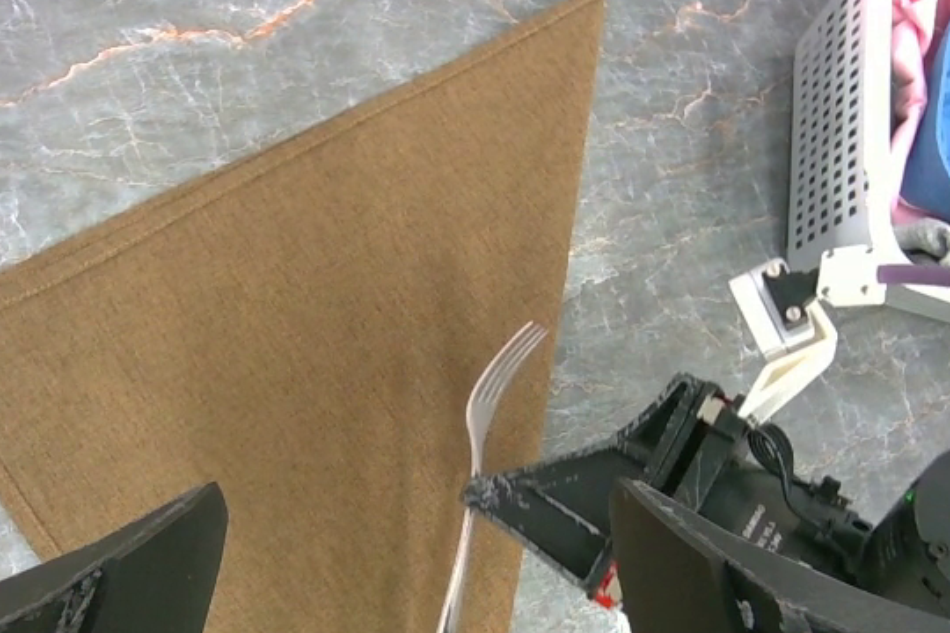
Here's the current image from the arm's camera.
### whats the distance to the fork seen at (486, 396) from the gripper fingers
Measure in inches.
around 9.7 inches

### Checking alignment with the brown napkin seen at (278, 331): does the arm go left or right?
left

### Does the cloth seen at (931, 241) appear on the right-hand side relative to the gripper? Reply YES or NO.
YES

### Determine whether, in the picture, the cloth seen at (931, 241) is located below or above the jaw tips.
above

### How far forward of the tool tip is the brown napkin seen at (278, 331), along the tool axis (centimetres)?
around 19.3 centimetres

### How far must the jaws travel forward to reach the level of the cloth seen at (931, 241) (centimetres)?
around 25.6 centimetres

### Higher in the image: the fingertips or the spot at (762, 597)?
the fingertips

